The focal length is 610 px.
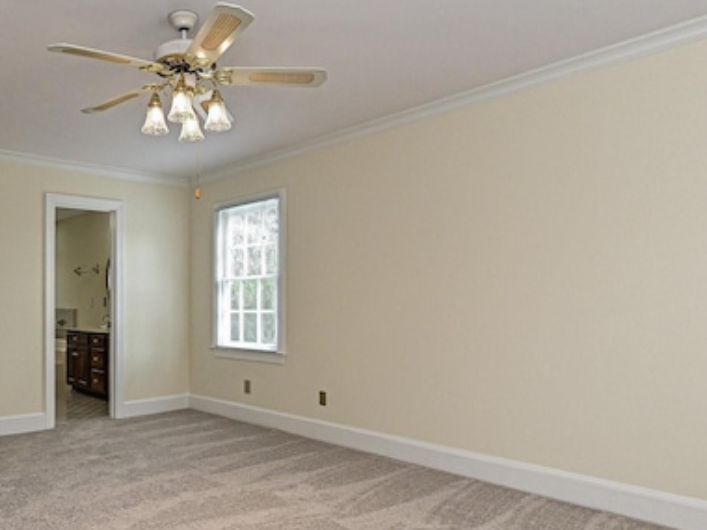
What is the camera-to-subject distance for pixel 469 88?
4.08 m

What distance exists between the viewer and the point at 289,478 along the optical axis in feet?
12.7

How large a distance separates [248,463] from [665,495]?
2.50 meters

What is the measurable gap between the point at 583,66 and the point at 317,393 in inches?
119

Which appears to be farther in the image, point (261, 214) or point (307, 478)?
point (261, 214)

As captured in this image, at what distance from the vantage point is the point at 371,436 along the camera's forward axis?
15.2 ft

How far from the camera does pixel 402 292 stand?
4.54 metres

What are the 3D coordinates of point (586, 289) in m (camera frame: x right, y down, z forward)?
(1.29, 0.15, 3.66)

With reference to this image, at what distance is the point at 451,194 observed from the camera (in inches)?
170

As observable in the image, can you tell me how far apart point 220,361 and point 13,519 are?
10.2ft

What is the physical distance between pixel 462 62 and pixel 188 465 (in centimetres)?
312

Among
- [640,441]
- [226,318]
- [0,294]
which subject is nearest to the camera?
[640,441]

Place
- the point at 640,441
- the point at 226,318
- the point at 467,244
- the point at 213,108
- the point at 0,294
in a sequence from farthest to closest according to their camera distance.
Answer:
the point at 226,318 > the point at 0,294 > the point at 467,244 > the point at 640,441 > the point at 213,108

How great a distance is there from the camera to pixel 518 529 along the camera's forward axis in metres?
3.16

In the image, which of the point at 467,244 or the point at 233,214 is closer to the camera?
the point at 467,244

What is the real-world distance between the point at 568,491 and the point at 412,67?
2.58 meters

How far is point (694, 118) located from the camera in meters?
3.36

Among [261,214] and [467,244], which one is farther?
[261,214]

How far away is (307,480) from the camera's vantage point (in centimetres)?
386

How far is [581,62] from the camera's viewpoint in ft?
12.1

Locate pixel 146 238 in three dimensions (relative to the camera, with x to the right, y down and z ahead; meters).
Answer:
(-2.13, -0.26, 6.07)

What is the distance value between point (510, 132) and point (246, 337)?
3121 mm

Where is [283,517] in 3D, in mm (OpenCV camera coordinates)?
(-376, 1352, 3163)
